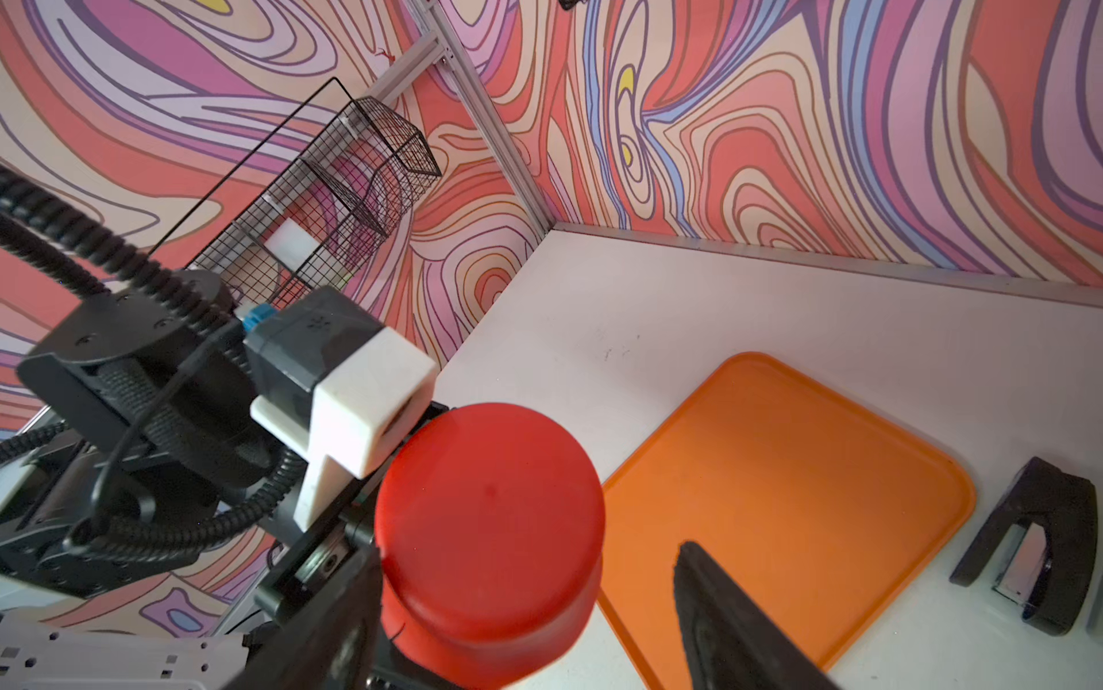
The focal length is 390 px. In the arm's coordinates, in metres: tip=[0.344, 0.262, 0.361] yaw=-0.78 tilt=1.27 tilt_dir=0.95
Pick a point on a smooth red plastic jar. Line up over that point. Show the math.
Smooth red plastic jar: at (492, 506)
Spot straight below the gripper: (535, 564)
Error right in the picture: about -0.008 m
Error up in the picture: about 0.011 m
Picture right, in the arm's axes = (cos(yaw), sin(yaw)) = (cos(-0.78), sin(-0.78)) = (0.711, -0.703)
Picture up, in the arm's axes = (-sin(yaw), cos(yaw)) = (0.703, 0.711)
Move = error right * picture right + error up * picture up = -0.008 * (0.711, -0.703) + 0.011 * (0.703, 0.711) = (0.002, 0.013) m
Target = tip + move = (0.344, 0.262) + (0.002, 0.013) = (0.346, 0.275) m
Length of the move = sqrt(0.002^2 + 0.013^2) = 0.013 m
Already lined up (within 0.02 m)? 0.013 < 0.02, so yes
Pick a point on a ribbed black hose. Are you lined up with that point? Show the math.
Ribbed black hose: at (170, 293)
Spot straight below the gripper: (535, 564)
Error right in the picture: about -0.093 m
Error up in the picture: about 0.067 m
Picture right, in the arm's axes = (cos(yaw), sin(yaw)) = (cos(-0.78), sin(-0.78)) = (0.711, -0.703)
Picture up, in the arm's axes = (-sin(yaw), cos(yaw)) = (0.703, 0.711)
Move = error right * picture right + error up * picture up = -0.093 * (0.711, -0.703) + 0.067 * (0.703, 0.711) = (-0.019, 0.113) m
Target = tip + move = (0.344, 0.262) + (-0.019, 0.113) = (0.325, 0.375) m
Length of the move = sqrt((-0.019)^2 + 0.113^2) = 0.115 m
Lined up (within 0.02 m)? 0.115 >= 0.02, so no
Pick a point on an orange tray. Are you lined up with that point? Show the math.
Orange tray: at (813, 497)
Spot straight below the gripper: (535, 564)
Error right in the picture: about 0.121 m
Error up in the picture: about 0.127 m
Picture right, in the arm's axes = (cos(yaw), sin(yaw)) = (cos(-0.78), sin(-0.78)) = (0.711, -0.703)
Picture up, in the arm's axes = (-sin(yaw), cos(yaw)) = (0.703, 0.711)
Move = error right * picture right + error up * picture up = 0.121 * (0.711, -0.703) + 0.127 * (0.703, 0.711) = (0.175, 0.005) m
Target = tip + move = (0.344, 0.262) + (0.175, 0.005) = (0.519, 0.267) m
Length of the move = sqrt(0.175^2 + 0.005^2) = 0.175 m
Lined up (within 0.02 m)? 0.175 >= 0.02, so no
